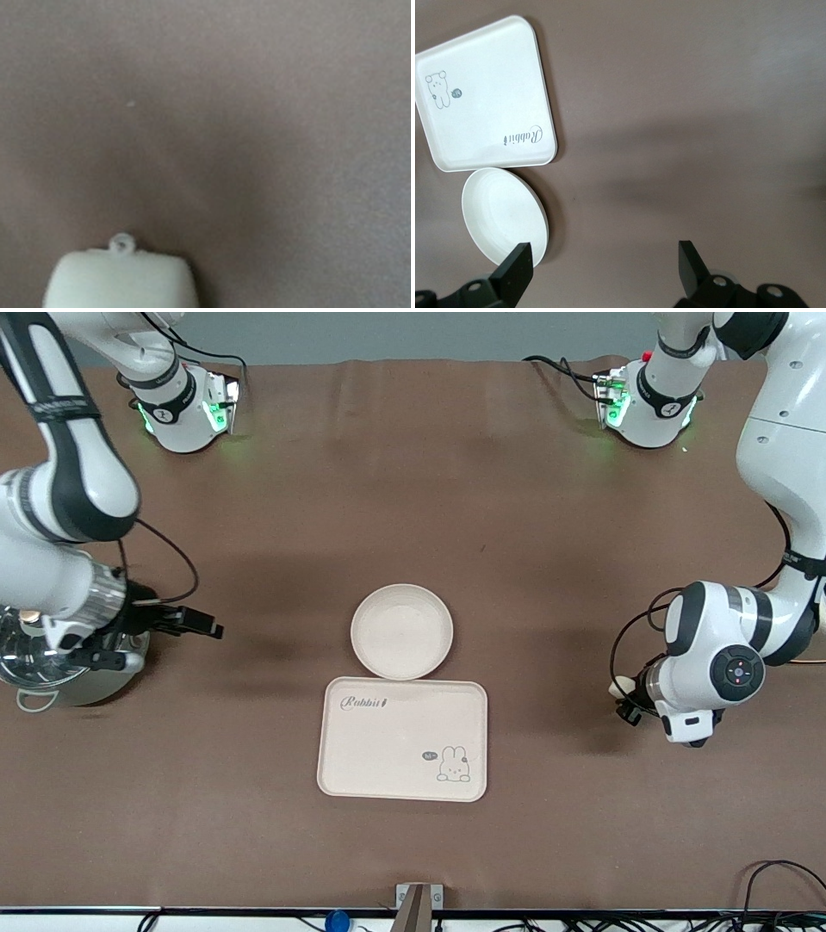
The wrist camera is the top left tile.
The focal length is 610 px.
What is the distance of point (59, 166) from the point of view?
151 millimetres

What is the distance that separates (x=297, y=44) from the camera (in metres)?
0.141

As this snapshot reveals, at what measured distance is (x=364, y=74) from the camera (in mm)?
142

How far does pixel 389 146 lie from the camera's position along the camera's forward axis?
0.480 ft

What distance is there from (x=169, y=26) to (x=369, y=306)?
0.087m

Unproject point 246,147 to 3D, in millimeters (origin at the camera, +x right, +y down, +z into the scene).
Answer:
(10, -2, 148)

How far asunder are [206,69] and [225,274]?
53mm

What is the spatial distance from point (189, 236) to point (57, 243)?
35 mm

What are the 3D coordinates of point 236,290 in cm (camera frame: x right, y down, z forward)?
(0.8, 3.5, 15.8)

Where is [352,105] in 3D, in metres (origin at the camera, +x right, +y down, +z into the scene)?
(0.034, -0.011, 0.144)

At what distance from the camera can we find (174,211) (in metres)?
0.153

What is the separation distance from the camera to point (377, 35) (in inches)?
5.50

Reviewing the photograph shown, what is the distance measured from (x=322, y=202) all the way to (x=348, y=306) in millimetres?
30

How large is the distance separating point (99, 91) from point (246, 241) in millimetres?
53

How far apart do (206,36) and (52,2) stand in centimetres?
3.7

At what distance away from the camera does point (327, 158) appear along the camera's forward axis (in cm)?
14.8

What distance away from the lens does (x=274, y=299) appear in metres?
0.158

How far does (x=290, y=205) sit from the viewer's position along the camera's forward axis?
15.1cm
